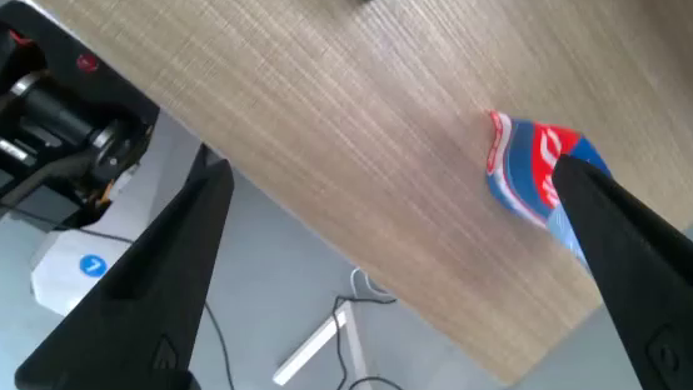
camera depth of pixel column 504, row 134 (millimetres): 298
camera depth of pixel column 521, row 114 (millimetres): 318
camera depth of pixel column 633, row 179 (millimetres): 353
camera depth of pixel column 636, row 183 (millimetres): 355
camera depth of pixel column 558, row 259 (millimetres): 362
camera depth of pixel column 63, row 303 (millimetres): 873
